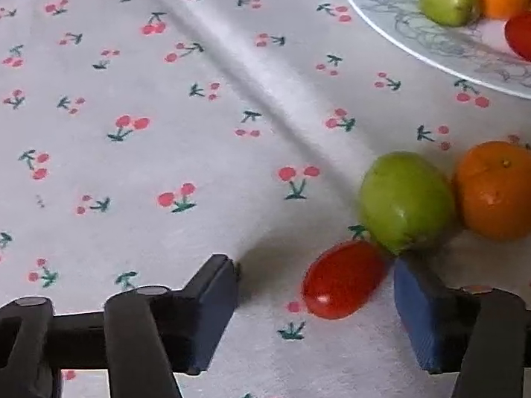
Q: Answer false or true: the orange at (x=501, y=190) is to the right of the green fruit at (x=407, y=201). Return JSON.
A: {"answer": "true"}
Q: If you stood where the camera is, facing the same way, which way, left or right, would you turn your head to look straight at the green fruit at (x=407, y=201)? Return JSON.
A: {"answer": "right"}
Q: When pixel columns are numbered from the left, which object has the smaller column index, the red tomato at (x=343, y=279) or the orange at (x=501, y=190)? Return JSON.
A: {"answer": "the red tomato"}
